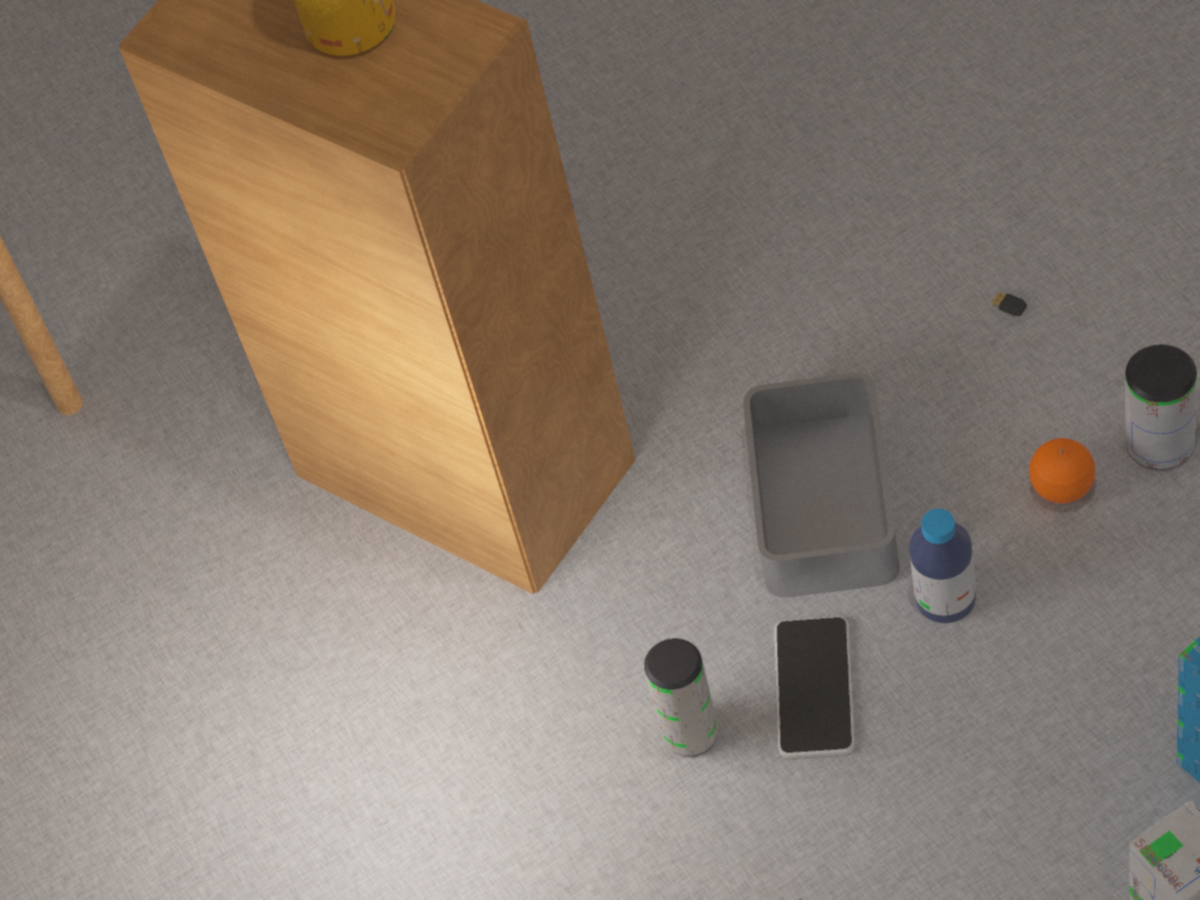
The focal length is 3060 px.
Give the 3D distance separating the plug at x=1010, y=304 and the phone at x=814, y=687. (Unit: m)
0.47 metres
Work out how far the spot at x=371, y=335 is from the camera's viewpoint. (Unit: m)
2.71 metres
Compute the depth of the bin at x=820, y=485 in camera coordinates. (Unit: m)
2.98 metres
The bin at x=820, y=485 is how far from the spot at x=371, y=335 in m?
0.52 metres
